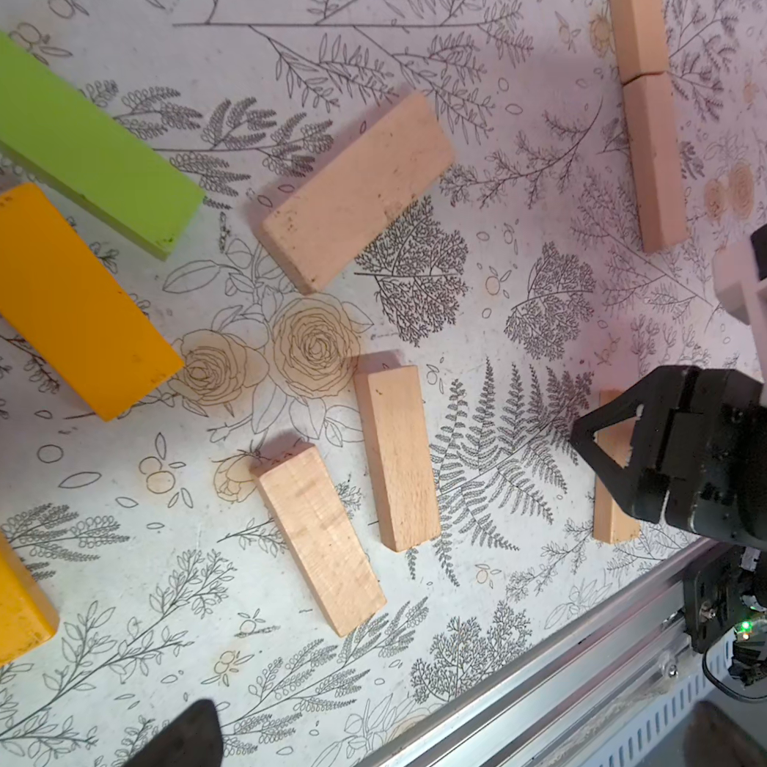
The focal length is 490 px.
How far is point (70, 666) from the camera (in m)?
0.164
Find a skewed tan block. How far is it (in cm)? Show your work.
Position in the image: (297, 486)
Edges: (284, 461), (364, 620)
Span in the image = √((364 − 284)² + (620 − 461)²) = 178 px
Actual span ≈ 7.3 cm
Depth = focal length × actual span / span in the image = 490 × 7.3 / 178 = 20.1 cm
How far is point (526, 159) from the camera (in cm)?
25.4
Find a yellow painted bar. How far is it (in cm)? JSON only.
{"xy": [14, 245], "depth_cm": 13.7}
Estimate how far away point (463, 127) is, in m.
0.230
